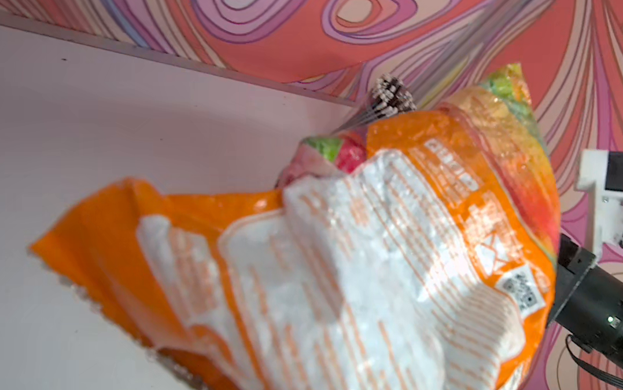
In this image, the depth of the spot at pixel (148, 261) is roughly 0.068 meters.
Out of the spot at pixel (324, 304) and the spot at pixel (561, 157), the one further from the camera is the spot at pixel (561, 157).
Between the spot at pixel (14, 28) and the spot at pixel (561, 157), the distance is 0.834 meters.
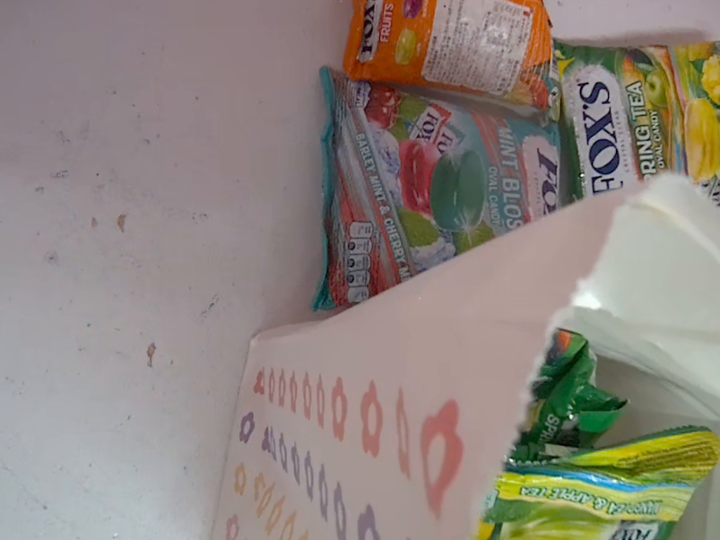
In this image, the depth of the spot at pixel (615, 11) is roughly 0.416 meters.
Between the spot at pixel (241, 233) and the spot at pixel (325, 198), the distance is 0.049 meters.
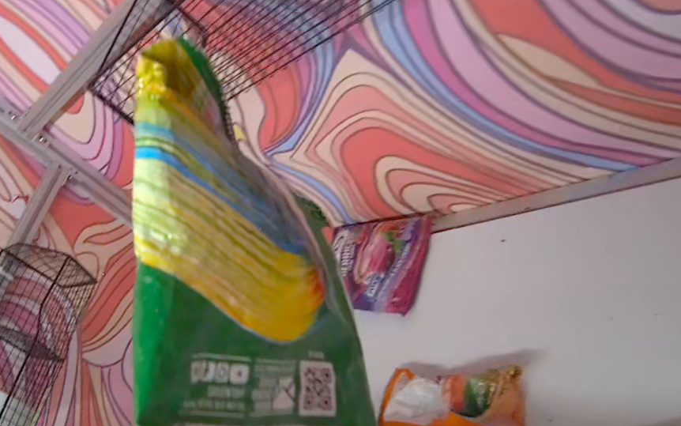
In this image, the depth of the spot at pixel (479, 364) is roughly 0.622 meters.
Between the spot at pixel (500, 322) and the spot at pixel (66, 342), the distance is 0.611 meters.
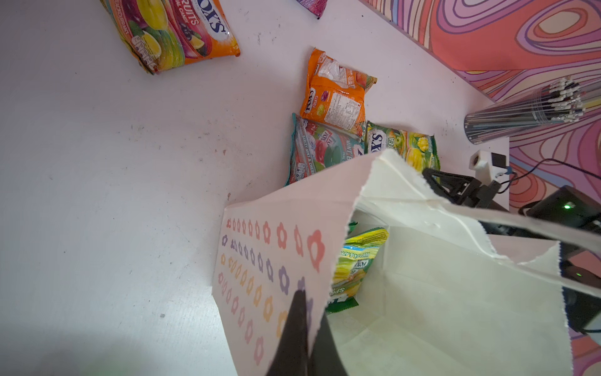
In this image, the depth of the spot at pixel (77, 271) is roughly 0.245 meters.
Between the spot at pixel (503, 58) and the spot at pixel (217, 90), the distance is 0.739 meters.
